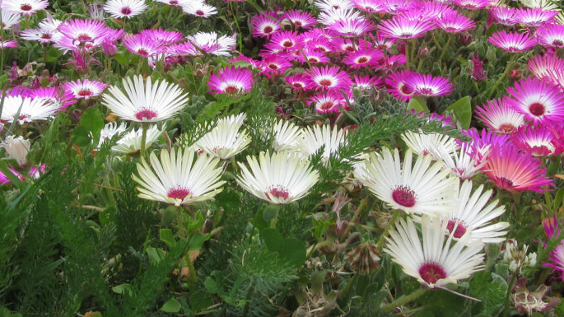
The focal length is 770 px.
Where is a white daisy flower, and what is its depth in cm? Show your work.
Position in the image: (408, 182)
Edges: (356, 165), (454, 196)
Apparent size = √((454 − 356)² + (196 − 165)²) = 103 px
Physical size ≈ 5.4 cm
Depth = focal length × physical size / apparent size = 770 × 5.4 / 103 = 40.4 cm
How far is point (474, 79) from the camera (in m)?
0.654
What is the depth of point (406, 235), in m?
0.382
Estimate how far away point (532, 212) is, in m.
0.480
